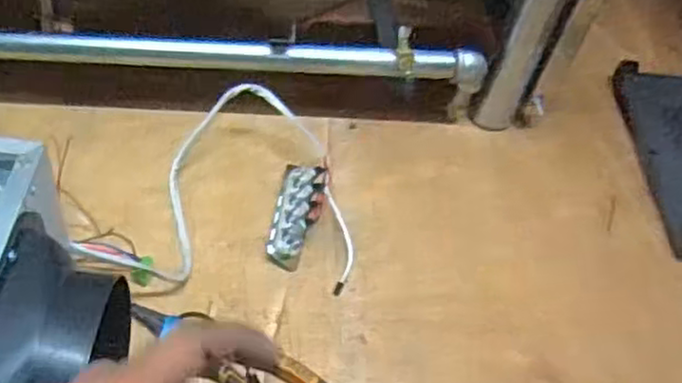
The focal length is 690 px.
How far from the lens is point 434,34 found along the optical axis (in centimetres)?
97.2

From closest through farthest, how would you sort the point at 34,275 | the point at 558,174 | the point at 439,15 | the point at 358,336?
the point at 34,275
the point at 358,336
the point at 558,174
the point at 439,15

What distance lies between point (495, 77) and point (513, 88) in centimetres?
2.9

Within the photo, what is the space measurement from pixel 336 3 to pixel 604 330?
0.538 meters

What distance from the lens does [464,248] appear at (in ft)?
2.428

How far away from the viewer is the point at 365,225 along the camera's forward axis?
747mm

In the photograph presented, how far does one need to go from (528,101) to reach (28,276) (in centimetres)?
61.9

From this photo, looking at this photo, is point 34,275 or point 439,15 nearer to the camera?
point 34,275

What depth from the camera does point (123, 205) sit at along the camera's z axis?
0.718 m

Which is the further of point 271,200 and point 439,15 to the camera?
point 439,15

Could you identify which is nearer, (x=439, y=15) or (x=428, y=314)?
(x=428, y=314)

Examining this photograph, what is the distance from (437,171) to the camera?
2.645 ft

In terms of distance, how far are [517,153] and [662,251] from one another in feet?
0.590

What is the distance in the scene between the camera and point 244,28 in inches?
38.30

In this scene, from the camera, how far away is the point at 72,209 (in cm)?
68.6

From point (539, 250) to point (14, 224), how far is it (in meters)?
0.526

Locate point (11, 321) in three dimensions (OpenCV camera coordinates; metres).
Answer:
(-0.201, 0.080, 0.397)

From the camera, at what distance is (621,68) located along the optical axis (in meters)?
0.980

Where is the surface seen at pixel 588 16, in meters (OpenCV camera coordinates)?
(0.245, -0.177, 0.746)

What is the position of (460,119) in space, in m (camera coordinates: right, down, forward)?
(0.140, -0.087, 0.869)

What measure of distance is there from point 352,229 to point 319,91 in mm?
220

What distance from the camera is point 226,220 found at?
2.356 feet

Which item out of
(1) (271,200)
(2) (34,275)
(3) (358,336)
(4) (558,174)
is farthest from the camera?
(4) (558,174)
